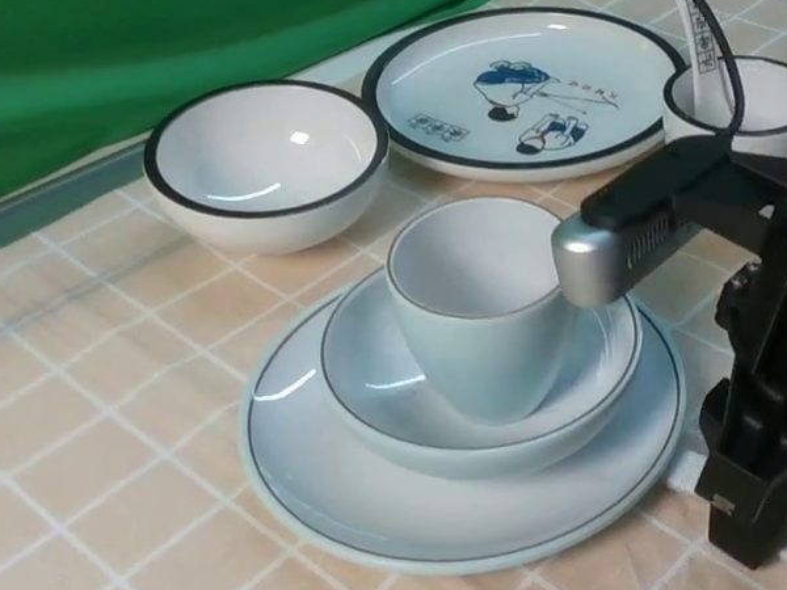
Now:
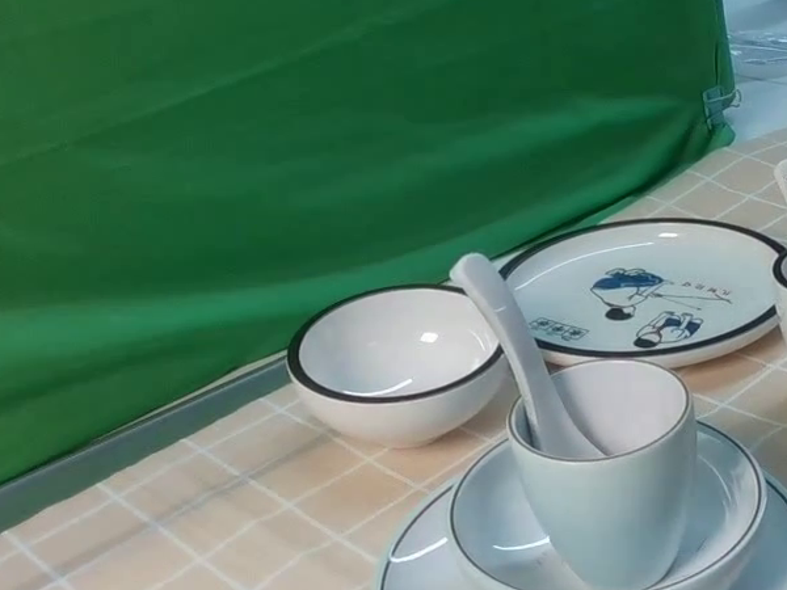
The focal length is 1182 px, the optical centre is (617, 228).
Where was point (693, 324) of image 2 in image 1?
[578, 130]
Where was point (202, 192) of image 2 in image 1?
out of view
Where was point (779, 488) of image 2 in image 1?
[654, 318]
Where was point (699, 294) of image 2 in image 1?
[586, 95]
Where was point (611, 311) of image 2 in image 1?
[494, 110]
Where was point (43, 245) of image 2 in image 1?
out of view
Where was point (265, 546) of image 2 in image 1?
[127, 358]
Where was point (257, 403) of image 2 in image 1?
[113, 195]
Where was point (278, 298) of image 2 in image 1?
[132, 81]
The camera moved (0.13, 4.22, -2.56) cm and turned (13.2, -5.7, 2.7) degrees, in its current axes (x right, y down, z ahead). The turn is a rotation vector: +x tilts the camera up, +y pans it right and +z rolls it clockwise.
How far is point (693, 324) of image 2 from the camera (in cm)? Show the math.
Same point in image 1: (578, 130)
Lens distortion: small
Corrected for the turn = (578, 130) rotated by (-13.2, 5.7, -2.7) degrees = (698, 403)
Shift in y = 403 − 324 = 79 px
Pixels from centre = 403 − 228 = 175 px
Depth = (focal length × move down − pixels from centre × move ahead) / shift = (1182 × 4.22 − 175 × (-2.56)) / 79 = (4988.04 − (-448)) / 79 = 5436.04 / 79 = 68.8 cm
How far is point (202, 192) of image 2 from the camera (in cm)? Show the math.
Same point in image 1: out of view, so can't triangulate
Estimated depth ≈ 67.4 cm
